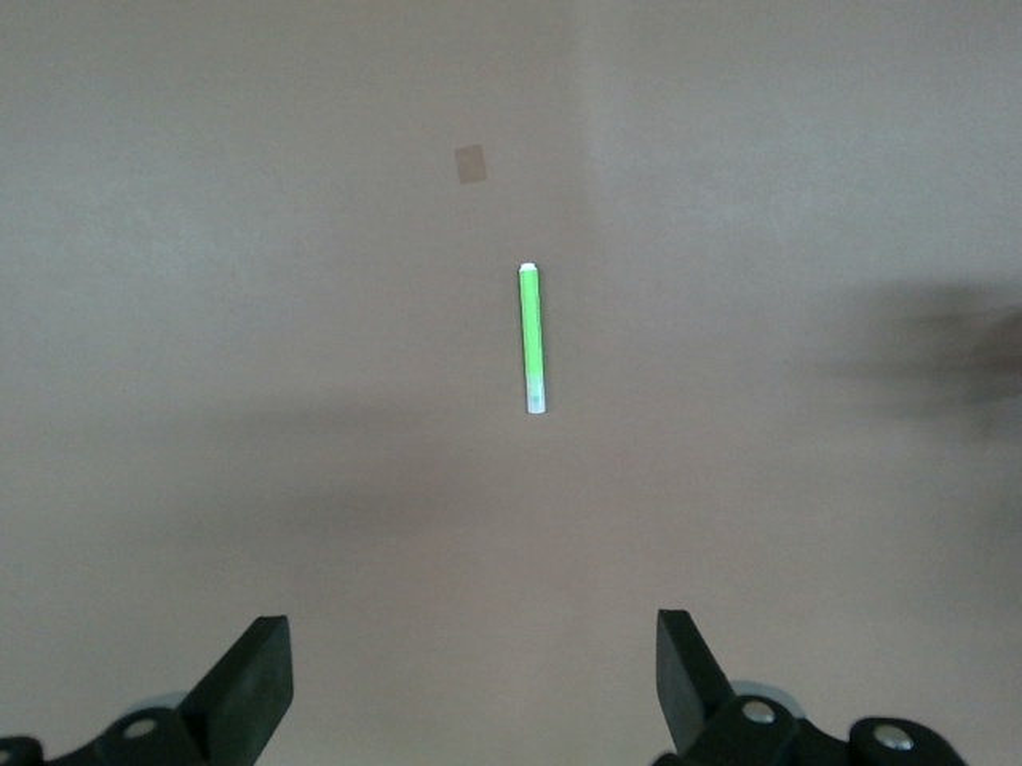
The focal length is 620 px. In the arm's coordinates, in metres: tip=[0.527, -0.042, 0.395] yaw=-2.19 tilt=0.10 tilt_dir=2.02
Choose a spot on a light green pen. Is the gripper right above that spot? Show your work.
Light green pen: at (527, 272)
Going straight down, the gripper lands at: (526, 379)
Offset right in the image ~ 0.002 m
Offset up in the image ~ 0.095 m
Image right, in the arm's axes = (cos(yaw), sin(yaw)) = (cos(-2.19), sin(-2.19)) = (-0.580, -0.814)
Image up, in the arm's axes = (-sin(yaw), cos(yaw)) = (0.814, -0.580)
Move = offset right * image right + offset up * image up = 0.002 * (-0.580, -0.814) + 0.095 * (0.814, -0.580) = (0.076, -0.057) m
Goal = tip + move = (0.527, -0.042) + (0.076, -0.057) = (0.603, -0.099) m
Distance to move = sqrt(0.076**2 + (-0.057)**2) = 0.095 m
Lined up (within 0.02 m)? 0.095 >= 0.02, so no
